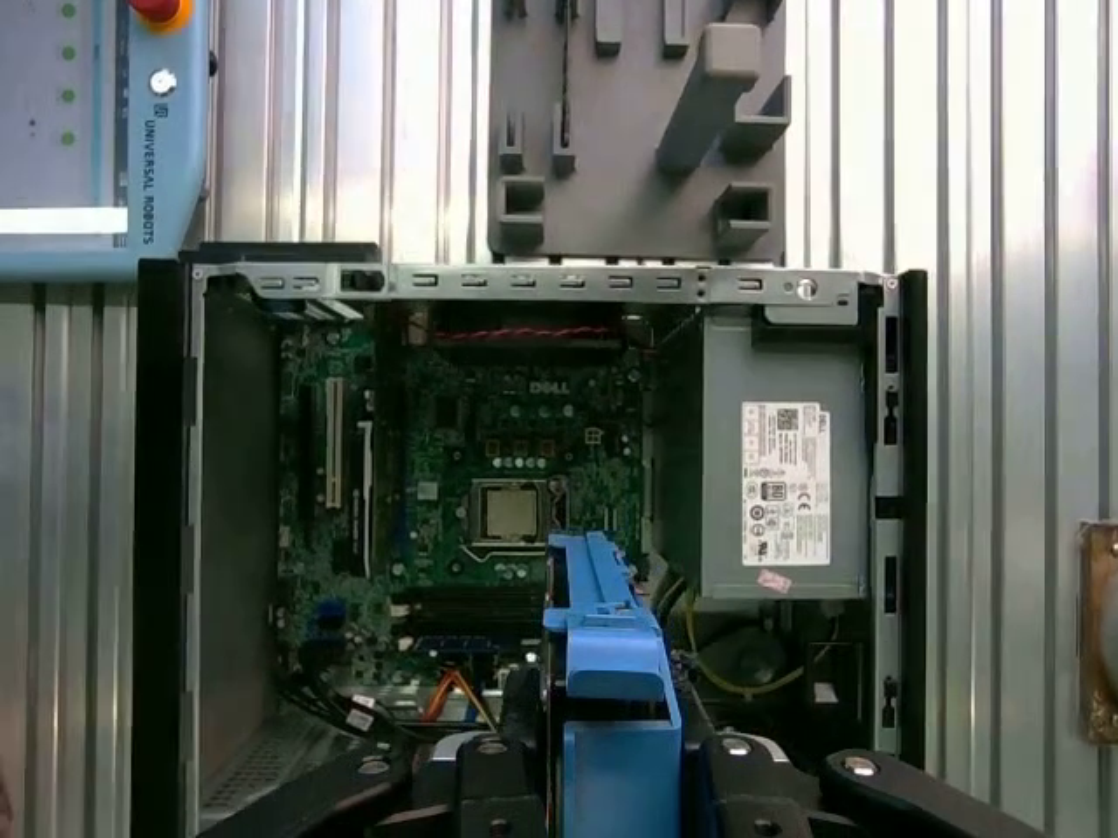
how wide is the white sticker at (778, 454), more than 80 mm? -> no
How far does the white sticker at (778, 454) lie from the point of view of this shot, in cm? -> 32.8 cm
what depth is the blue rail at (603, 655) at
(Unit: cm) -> 13.3 cm
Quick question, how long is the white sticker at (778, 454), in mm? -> 77 mm
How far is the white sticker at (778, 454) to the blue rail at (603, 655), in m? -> 0.220 m
